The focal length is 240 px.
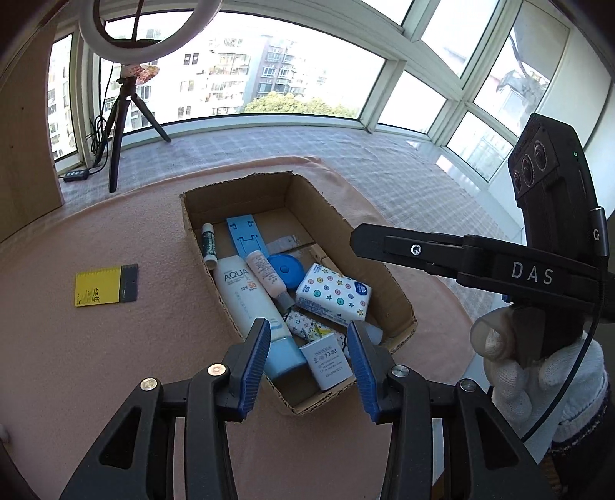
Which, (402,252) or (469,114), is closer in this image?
(402,252)

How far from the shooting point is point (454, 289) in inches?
15.08

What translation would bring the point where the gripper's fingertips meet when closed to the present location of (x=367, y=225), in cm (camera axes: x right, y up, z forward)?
(3.4, 5.6, 0.1)

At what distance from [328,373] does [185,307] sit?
162 mm

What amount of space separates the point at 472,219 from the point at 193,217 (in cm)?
79.1

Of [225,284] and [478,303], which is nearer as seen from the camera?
[225,284]

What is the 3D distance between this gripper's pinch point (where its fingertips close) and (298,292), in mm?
113

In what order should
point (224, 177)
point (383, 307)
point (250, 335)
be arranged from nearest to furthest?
1. point (250, 335)
2. point (383, 307)
3. point (224, 177)

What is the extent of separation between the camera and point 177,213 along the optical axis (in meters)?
0.30

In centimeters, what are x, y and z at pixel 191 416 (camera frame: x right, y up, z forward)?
(-3.4, -4.5, 5.2)

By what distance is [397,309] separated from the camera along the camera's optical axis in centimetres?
25.2

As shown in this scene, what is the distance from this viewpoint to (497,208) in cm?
92.3

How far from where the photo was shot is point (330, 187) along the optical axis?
444 millimetres

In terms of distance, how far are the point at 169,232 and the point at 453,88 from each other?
4.642 feet

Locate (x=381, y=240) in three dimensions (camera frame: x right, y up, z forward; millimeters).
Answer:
(40, 12, 127)

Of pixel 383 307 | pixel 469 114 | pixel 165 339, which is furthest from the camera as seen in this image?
pixel 469 114

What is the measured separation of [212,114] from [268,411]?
2.051 ft

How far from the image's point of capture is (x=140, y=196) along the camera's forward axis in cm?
29.5

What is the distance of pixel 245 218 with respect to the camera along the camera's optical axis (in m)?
0.31

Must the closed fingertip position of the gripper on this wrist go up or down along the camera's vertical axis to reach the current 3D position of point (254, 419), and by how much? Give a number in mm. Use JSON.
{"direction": "down", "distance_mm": 112}

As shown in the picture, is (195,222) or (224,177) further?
(224,177)

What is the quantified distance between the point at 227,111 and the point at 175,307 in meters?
0.52

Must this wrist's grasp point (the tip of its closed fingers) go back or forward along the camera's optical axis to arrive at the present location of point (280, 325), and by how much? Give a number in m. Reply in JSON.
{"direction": "forward", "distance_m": 0.083}

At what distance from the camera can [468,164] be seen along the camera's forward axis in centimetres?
115.1

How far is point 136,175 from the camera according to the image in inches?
12.78

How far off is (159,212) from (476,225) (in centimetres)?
83.6

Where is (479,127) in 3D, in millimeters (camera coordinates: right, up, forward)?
(1040, 823, 988)
